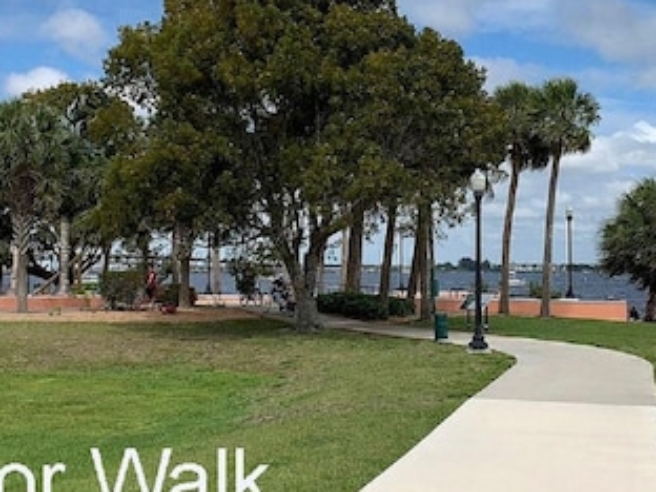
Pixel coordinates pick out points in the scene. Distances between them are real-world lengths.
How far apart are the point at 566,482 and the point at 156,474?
3.67 meters

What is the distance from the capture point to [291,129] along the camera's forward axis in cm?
2778

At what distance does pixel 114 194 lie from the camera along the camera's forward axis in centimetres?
2631

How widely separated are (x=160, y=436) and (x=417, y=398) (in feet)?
11.3

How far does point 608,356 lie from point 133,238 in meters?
17.5

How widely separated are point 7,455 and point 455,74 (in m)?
17.5

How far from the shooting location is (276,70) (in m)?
24.8

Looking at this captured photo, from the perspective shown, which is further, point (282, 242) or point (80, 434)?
point (282, 242)

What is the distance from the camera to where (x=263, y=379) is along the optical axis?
63.7 feet

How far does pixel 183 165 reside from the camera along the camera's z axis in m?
25.0

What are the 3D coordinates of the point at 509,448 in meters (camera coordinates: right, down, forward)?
(1.78, 1.98, 10.62)

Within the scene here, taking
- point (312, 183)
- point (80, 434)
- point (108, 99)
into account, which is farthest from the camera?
point (108, 99)

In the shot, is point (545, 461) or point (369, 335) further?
point (369, 335)

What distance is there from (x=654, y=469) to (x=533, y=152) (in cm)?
3280

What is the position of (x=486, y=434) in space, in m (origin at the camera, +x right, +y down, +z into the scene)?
(1.68, 1.98, 11.45)

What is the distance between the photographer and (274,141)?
27.8 meters

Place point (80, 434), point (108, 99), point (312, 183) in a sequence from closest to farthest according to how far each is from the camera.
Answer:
point (80, 434)
point (312, 183)
point (108, 99)

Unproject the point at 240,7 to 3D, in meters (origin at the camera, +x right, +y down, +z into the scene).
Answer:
(-2.11, -5.77, 25.99)

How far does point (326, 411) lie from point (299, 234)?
49.2 feet

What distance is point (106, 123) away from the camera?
2805 cm

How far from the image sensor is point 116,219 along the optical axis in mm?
26499

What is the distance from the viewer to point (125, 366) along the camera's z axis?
2185 centimetres
